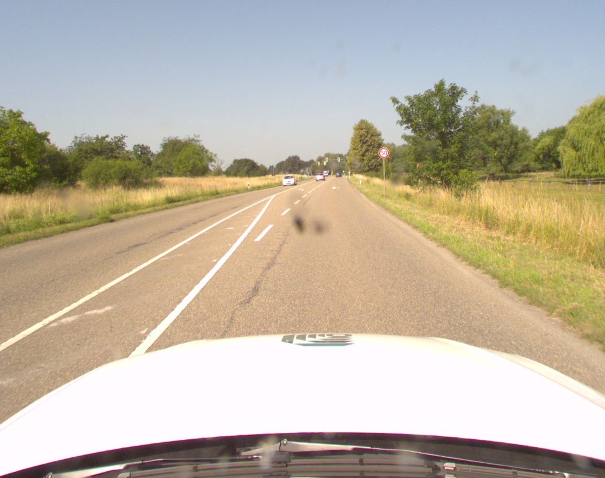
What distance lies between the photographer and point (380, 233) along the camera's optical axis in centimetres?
1088

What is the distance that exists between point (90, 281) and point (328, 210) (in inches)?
471

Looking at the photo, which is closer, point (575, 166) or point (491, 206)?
point (491, 206)

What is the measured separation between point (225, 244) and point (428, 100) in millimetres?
16560

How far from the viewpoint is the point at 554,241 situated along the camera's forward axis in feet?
28.6

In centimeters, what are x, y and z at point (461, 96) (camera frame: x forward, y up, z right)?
(2170, 740, 847)

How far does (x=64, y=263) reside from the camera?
811cm

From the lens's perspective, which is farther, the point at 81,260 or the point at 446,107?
the point at 446,107

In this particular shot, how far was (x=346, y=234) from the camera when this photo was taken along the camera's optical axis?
1086cm

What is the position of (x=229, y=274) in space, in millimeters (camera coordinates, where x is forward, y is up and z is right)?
(6959, -522, -1130)

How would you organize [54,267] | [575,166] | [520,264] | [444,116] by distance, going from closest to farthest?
[520,264]
[54,267]
[444,116]
[575,166]

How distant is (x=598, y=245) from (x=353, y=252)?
13.9 ft

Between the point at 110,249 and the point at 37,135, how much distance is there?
27.9 meters

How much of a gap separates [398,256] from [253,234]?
4406 mm

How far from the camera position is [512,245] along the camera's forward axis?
27.9 feet

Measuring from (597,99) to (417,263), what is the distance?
73.0 metres

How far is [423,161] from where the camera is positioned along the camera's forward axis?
22925mm

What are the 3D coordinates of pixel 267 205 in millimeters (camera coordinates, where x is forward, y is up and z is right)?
(20926, 1625, -1683)

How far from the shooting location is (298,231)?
1150cm

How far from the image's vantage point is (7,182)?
2938 cm

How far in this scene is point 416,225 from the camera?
11.6 m

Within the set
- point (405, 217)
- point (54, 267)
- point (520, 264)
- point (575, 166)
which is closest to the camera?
point (520, 264)

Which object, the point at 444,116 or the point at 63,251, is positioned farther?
the point at 444,116
